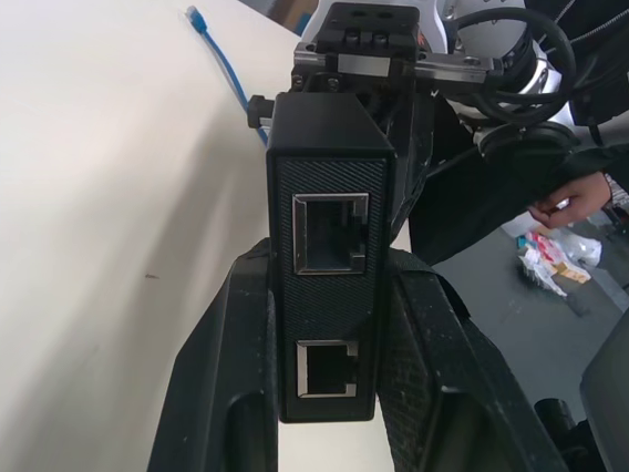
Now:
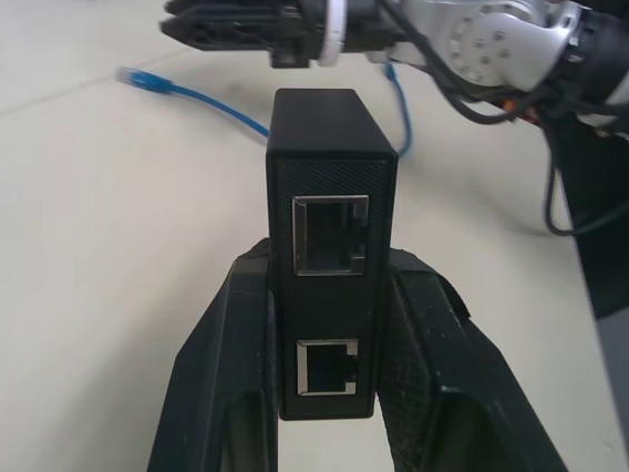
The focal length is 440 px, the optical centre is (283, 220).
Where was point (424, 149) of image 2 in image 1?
hidden
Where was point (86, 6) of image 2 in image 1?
out of view
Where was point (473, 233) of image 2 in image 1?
hidden
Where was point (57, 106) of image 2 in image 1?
out of view
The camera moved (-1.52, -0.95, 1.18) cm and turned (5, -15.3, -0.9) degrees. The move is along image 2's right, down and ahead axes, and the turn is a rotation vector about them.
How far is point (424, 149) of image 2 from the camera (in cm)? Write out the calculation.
Same point in image 1: hidden, so can't triangulate
Estimated depth ~ 39.3 cm
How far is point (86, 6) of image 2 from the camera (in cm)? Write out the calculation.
Same point in image 1: out of view, so can't triangulate
Estimated depth ~ 39.1 cm
